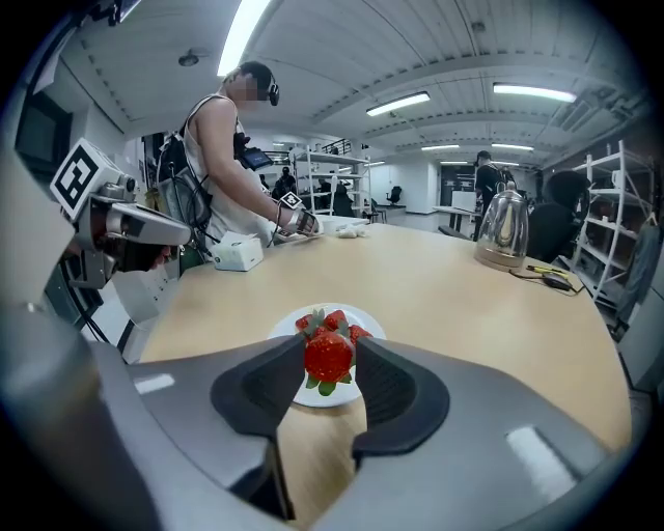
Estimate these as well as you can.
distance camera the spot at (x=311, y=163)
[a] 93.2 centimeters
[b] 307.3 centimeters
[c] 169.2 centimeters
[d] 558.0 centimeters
b

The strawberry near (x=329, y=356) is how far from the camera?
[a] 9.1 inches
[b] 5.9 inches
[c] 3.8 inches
c

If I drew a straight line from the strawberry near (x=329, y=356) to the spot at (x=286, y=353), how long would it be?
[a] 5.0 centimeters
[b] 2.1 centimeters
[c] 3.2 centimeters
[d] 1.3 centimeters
c

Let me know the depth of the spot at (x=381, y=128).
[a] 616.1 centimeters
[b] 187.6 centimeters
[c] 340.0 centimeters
c

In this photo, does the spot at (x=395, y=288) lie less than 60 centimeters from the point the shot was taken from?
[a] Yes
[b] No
a

